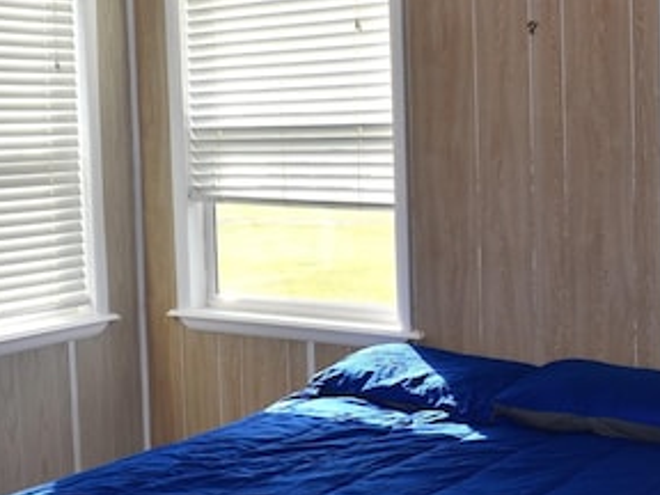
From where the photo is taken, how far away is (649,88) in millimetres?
3571

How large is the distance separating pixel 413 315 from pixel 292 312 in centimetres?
56

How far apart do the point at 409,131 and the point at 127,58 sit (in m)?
1.29

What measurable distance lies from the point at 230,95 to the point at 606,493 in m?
2.29

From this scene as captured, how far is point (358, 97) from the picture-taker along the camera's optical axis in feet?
13.7

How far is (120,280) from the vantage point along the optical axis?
15.3 ft

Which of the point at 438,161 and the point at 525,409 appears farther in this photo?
the point at 438,161

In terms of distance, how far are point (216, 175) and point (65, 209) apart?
0.59 m

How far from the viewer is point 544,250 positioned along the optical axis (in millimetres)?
3809

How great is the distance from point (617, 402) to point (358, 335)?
1172mm

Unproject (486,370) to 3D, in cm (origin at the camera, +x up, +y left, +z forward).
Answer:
(-36, -46, 356)

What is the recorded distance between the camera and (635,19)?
358 centimetres

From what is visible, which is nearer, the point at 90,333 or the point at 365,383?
the point at 365,383

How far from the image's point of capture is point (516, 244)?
3.86 metres

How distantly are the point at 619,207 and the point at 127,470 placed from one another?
166 cm

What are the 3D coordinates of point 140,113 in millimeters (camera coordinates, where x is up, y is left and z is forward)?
(531, 749, 4690)

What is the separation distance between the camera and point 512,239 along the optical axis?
3870mm

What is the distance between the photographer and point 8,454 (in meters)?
4.21

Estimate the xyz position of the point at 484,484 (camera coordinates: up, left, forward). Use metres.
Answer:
(-0.55, -0.36, 2.82)

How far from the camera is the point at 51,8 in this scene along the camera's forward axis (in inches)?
171
